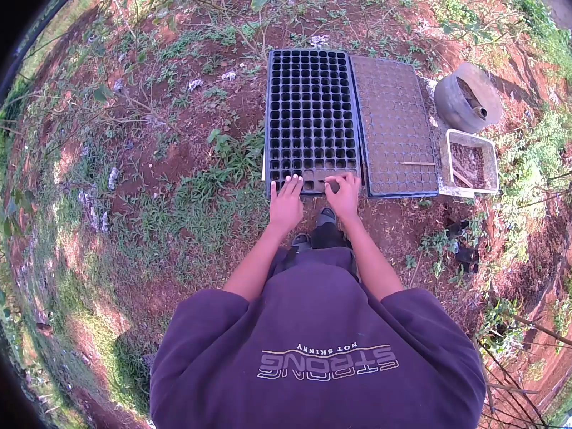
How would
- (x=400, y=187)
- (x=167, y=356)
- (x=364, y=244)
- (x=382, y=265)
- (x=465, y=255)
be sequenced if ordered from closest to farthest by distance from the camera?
(x=167, y=356), (x=382, y=265), (x=364, y=244), (x=400, y=187), (x=465, y=255)

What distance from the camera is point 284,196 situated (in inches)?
22.10

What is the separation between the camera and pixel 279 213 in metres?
0.53

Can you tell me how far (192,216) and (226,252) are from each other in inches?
13.50

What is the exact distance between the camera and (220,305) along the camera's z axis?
0.32m

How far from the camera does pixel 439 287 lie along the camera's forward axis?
4.175ft

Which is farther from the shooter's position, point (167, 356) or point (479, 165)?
point (479, 165)

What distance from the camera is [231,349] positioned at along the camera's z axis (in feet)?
0.70

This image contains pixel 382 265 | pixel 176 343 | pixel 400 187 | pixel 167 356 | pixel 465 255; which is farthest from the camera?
pixel 465 255

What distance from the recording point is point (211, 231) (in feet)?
4.70

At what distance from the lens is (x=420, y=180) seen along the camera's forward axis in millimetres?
606

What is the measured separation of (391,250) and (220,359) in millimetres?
1379

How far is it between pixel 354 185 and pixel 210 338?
47.7 cm

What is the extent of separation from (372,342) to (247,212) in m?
1.26

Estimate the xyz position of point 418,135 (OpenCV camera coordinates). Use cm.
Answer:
(44.2, -27.2, 60.7)

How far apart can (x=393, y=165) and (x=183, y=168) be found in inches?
52.21

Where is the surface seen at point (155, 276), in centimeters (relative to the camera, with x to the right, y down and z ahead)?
(-107.7, 49.1, 150.6)

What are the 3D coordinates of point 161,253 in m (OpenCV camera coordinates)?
(-0.962, 0.294, 1.475)

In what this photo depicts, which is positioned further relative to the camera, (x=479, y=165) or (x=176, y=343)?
(x=479, y=165)

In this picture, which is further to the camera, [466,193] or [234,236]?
[234,236]

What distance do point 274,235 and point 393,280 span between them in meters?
0.27

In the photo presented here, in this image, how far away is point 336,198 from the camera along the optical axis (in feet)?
1.76

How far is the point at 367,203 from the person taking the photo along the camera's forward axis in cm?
137.9
